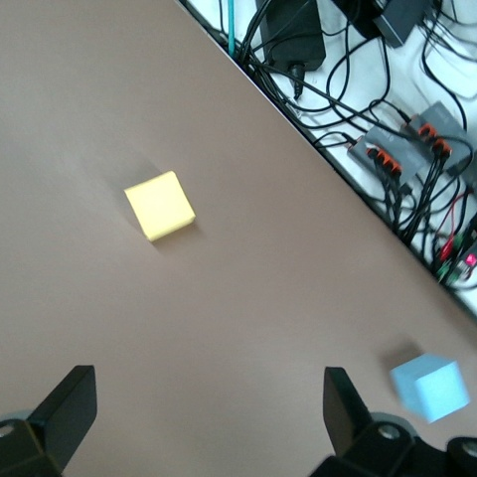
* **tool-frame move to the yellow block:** Left by 8.1 cm, up by 8.6 cm, forward by 30.8 cm
